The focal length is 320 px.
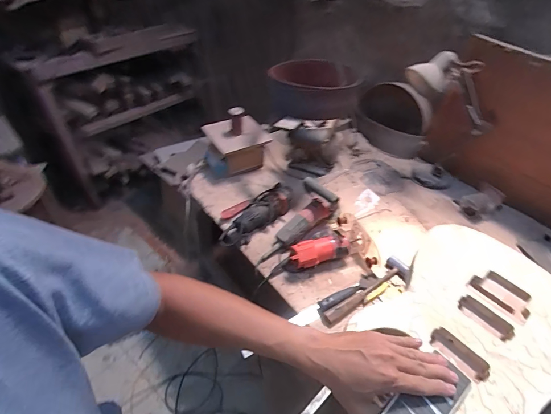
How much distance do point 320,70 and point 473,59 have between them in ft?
1.510

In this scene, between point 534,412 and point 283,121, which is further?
point 283,121

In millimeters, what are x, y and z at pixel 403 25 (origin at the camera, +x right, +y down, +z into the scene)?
(494, -701, 1230)

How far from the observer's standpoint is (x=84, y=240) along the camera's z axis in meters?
0.335

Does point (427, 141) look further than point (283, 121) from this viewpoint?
Yes

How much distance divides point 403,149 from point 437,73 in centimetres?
36.8

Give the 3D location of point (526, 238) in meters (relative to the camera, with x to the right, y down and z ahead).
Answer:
(0.802, 0.101, 1.018)

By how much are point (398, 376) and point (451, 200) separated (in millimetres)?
928

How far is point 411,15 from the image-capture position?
119.0cm

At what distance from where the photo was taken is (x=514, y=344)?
46.3 cm

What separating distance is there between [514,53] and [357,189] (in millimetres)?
590

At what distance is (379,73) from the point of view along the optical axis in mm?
1386

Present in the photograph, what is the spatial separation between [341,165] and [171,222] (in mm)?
982

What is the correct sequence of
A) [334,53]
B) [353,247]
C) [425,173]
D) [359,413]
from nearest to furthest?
[359,413], [353,247], [425,173], [334,53]

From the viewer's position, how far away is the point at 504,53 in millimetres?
895

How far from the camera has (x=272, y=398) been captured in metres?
1.262

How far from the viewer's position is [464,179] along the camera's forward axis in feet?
3.918

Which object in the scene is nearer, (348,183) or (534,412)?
(534,412)

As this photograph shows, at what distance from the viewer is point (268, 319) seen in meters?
0.417

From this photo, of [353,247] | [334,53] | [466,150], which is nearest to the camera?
[353,247]

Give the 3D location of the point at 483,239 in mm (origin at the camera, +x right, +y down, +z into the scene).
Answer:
(402, 62, 614)

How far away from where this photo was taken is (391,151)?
135.8 centimetres

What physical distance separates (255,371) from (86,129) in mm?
1456
